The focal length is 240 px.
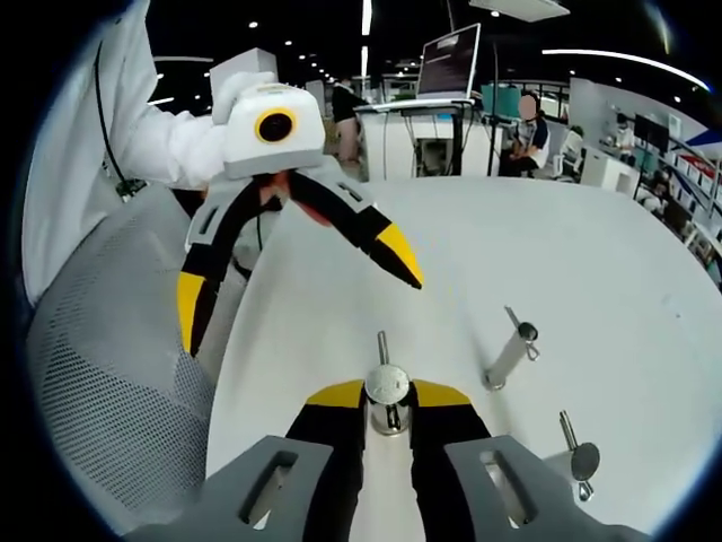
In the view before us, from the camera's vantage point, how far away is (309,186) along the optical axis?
0.176m

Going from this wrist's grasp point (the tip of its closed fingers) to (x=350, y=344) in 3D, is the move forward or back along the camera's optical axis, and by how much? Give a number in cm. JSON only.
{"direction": "forward", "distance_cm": 6.1}

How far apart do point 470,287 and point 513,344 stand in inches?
4.59

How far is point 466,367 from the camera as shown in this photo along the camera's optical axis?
6.35 inches

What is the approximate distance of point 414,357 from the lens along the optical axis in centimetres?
17.4

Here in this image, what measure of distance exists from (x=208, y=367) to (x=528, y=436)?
28.4 centimetres

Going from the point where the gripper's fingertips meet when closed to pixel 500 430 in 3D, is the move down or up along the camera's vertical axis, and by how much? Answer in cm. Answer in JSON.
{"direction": "down", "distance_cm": 4.2}

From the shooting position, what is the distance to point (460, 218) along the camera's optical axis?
332 mm

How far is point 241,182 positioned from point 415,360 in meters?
0.188

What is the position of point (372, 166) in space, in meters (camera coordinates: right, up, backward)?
(-0.027, 0.944, -1.921)

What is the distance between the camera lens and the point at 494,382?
139 millimetres

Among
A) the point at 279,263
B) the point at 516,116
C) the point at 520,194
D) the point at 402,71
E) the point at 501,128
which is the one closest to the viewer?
the point at 279,263

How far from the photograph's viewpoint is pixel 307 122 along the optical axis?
0.435 ft

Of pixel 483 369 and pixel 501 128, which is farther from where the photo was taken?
pixel 501 128

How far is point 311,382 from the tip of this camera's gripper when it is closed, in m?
0.066

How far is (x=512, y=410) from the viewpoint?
0.128 m

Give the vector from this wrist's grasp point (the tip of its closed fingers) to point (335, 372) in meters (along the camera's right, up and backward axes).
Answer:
(-0.034, -0.011, -0.043)

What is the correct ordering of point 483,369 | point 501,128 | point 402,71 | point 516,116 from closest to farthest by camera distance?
point 483,369 < point 516,116 < point 501,128 < point 402,71

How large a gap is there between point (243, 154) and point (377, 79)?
16.574 feet

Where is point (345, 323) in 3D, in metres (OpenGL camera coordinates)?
(-0.026, -0.042, -0.205)

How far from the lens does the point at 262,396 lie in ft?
0.498

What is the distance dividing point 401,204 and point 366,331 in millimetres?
248

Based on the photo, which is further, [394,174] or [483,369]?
[394,174]

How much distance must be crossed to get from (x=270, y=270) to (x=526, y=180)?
0.601 meters

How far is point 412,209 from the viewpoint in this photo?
0.364 metres

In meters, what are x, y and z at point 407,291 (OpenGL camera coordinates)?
(0.031, -0.016, -0.228)

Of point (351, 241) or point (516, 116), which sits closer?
point (351, 241)
